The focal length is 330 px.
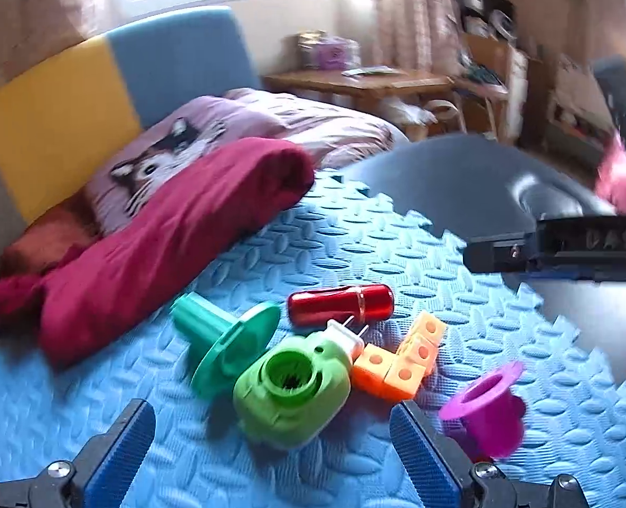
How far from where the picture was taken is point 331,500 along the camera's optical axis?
134 mm

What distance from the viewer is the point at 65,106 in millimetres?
566

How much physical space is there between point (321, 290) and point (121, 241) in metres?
0.21

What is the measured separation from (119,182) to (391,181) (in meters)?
0.53

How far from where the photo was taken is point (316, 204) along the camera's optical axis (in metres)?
0.35

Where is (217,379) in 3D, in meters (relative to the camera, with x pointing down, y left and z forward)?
(0.073, 0.056, 0.175)

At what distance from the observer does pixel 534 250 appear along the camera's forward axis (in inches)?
4.70

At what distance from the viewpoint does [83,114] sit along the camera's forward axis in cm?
60.3

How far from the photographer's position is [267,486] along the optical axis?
0.14 meters

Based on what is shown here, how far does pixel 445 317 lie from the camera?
0.23 meters

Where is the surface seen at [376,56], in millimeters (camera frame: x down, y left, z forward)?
(-978, -332, 1353)

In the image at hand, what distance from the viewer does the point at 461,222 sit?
1.105 feet

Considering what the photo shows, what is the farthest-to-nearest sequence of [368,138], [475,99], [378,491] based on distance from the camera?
[475,99] > [368,138] > [378,491]

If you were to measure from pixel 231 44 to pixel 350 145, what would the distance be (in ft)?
1.89

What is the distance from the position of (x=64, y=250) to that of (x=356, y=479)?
52.4 centimetres

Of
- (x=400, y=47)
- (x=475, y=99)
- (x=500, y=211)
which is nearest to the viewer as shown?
(x=500, y=211)

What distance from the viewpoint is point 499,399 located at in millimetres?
139

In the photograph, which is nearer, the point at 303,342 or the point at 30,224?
the point at 303,342

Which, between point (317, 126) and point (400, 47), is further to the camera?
point (400, 47)

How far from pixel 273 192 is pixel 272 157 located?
0.04 m

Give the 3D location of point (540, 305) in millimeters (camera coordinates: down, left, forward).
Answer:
(34, -203, 232)

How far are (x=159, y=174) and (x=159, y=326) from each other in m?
0.42

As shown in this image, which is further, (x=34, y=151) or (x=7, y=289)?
(x=34, y=151)
